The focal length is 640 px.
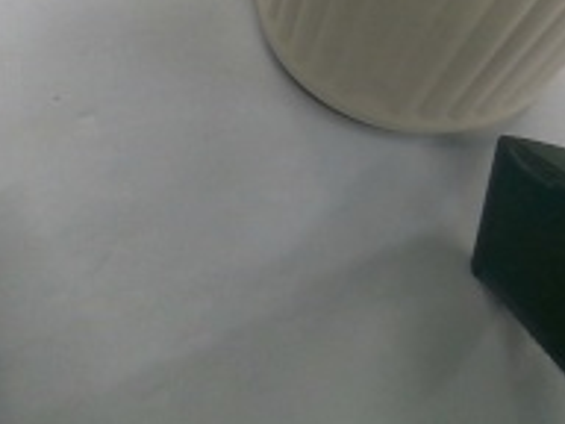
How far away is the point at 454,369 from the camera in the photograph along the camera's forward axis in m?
0.106

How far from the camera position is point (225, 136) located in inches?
4.47

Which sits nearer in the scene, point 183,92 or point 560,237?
point 560,237

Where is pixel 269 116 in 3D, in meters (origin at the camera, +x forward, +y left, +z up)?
(0.116, 0.003, 0.017)

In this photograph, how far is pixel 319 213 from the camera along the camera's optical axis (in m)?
0.112

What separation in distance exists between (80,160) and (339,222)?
1.81 inches

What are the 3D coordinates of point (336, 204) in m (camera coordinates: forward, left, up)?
(0.113, -0.009, 0.001)

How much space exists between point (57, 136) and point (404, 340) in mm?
67

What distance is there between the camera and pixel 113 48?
0.116 metres

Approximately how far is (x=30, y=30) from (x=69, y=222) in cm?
4.0

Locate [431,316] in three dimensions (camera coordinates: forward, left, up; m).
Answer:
(0.109, -0.023, -0.017)

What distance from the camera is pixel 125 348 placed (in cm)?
9.9

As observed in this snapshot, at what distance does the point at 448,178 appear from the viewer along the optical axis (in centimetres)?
11.8

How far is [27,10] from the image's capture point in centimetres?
11.6

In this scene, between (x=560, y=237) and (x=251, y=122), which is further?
(x=251, y=122)

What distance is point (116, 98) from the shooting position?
0.370ft

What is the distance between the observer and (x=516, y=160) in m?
0.092

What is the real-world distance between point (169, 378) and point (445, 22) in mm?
66

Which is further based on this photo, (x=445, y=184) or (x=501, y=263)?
(x=445, y=184)

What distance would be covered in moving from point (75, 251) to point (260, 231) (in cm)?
3.1
